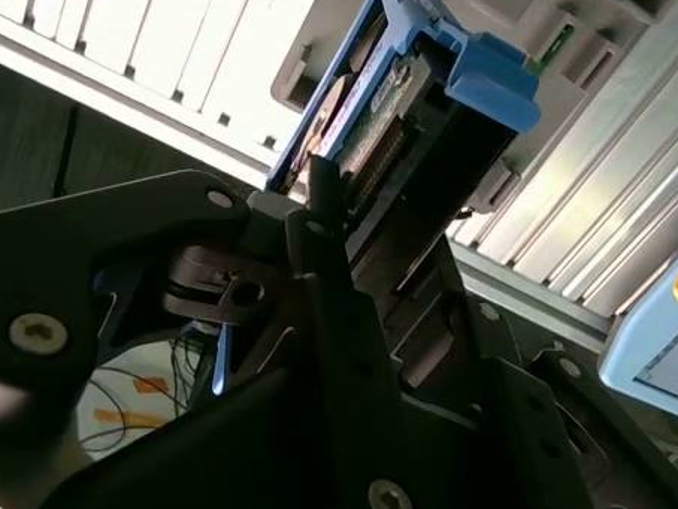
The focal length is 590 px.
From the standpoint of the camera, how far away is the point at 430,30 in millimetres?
143

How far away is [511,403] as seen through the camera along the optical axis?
9.2 centimetres

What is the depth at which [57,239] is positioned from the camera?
8.3cm

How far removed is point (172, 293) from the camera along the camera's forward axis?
0.106 m

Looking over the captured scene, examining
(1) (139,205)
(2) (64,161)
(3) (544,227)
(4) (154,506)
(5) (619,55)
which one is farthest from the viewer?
(2) (64,161)

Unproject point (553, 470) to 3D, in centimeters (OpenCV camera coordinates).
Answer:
(3.0, 3.0, 8.2)

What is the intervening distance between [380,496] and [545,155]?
45.2cm

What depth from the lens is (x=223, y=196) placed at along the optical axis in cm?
11.2

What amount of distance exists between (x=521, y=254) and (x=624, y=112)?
141mm

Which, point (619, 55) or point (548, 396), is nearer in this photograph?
point (548, 396)

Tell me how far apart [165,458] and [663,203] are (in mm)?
524

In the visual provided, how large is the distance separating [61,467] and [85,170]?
1.447 m

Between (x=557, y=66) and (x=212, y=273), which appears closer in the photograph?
(x=212, y=273)

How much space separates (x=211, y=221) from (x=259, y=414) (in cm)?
3.9

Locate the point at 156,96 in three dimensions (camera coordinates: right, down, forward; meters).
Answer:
(-0.144, -0.124, 0.460)

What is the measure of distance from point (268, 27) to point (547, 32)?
196 millimetres

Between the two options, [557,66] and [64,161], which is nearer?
[557,66]

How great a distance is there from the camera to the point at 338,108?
188mm

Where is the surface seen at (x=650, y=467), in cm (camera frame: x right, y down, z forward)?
(5.3, 3.7, 10.2)

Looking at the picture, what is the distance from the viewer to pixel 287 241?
4.47 inches

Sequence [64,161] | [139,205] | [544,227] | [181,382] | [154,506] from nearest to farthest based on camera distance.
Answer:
[154,506], [139,205], [544,227], [64,161], [181,382]

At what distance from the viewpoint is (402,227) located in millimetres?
136

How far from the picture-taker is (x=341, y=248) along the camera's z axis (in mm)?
116
